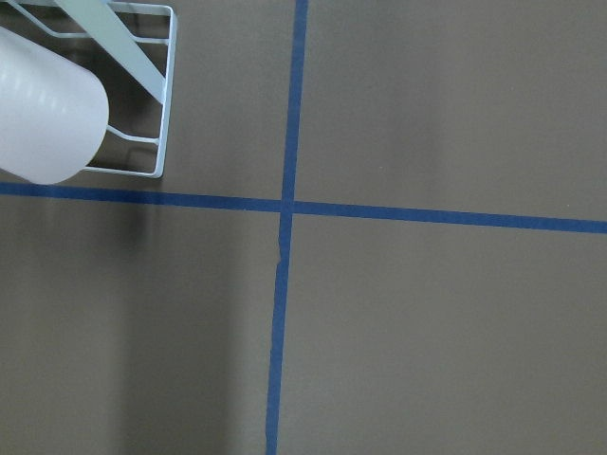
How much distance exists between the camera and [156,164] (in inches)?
13.16

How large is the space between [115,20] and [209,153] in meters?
0.122

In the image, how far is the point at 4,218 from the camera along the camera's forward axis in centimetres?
34.4

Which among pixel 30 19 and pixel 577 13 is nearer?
pixel 30 19

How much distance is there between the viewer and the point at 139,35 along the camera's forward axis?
1.133ft

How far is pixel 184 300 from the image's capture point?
34.6 cm

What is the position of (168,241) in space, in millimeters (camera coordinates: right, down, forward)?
(-107, 12, 346)

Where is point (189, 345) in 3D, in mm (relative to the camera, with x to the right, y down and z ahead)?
(-91, 94, 345)

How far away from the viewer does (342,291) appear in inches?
13.70

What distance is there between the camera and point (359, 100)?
35.0 centimetres

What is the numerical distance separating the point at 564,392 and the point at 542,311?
6.8 cm

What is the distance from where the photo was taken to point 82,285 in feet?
1.130

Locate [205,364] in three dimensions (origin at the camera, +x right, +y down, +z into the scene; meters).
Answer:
(-0.078, 0.109, 0.345)

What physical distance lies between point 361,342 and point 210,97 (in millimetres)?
229

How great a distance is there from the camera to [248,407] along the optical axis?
1.133 feet

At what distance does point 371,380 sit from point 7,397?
286mm

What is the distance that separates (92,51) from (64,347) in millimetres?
234

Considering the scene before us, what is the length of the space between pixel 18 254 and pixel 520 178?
40.2 cm

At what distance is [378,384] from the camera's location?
34.7 cm
